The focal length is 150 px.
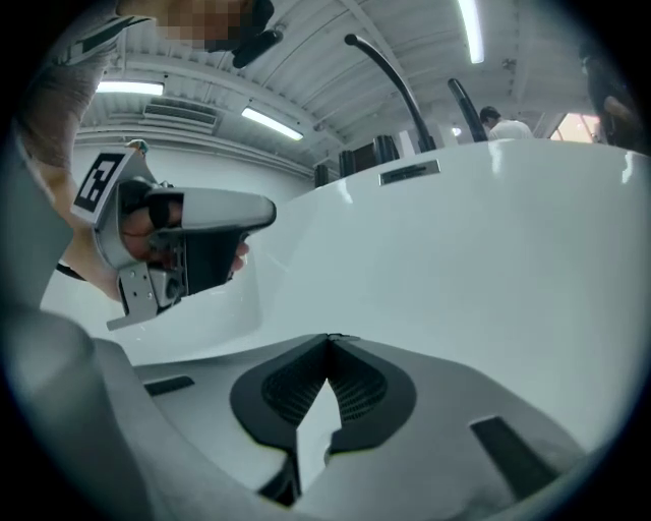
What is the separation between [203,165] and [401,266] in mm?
3664

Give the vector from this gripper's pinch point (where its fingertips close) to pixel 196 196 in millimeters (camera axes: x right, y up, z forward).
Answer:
(-91, 99, -16)

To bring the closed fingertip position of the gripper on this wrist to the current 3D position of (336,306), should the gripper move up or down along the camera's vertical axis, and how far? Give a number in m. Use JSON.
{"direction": "down", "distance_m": 0.062}

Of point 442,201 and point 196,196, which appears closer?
point 196,196

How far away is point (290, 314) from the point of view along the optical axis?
468mm

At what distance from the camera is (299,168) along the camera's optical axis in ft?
11.568

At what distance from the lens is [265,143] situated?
2816 mm

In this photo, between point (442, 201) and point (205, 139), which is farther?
point (205, 139)

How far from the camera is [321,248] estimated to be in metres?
0.370

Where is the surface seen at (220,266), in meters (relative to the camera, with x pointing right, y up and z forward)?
(-0.108, -0.008, 0.137)

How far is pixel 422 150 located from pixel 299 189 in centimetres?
426.0

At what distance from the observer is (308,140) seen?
2.905 meters

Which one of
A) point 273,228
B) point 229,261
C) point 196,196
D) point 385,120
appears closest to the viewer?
point 196,196

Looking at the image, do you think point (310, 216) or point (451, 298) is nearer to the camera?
point (451, 298)

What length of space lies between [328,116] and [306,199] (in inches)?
107.45

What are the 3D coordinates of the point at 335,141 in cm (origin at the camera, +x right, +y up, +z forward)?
(17.1, 244.7, 277.3)

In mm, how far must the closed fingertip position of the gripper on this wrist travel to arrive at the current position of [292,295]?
368

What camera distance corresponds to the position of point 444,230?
0.198 metres

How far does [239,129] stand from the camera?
2.221 metres

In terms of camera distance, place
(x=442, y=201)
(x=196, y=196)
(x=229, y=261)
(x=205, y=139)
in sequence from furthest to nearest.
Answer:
(x=205, y=139)
(x=442, y=201)
(x=229, y=261)
(x=196, y=196)

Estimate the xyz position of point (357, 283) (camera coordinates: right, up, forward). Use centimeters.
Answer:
(6.3, -5.2, 30.9)

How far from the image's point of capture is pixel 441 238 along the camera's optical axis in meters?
0.201

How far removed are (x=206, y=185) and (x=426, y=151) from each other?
11.338ft

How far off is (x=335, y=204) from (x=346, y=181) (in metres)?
0.056

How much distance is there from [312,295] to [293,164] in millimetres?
3839

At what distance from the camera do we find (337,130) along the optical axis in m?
2.659

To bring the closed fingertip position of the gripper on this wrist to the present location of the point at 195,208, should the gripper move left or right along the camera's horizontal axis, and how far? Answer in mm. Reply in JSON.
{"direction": "left", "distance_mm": 91}
